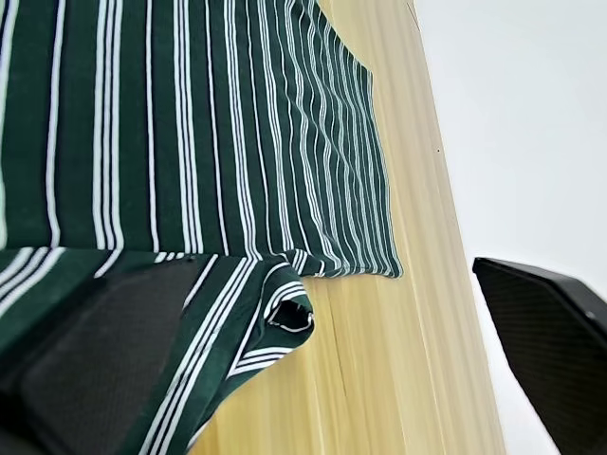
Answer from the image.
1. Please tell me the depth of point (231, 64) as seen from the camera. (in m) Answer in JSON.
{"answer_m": 0.201}
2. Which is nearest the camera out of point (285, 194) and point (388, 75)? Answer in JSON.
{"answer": "point (285, 194)"}
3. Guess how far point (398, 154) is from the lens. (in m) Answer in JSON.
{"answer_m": 0.470}
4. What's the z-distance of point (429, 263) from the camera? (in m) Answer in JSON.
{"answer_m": 0.482}
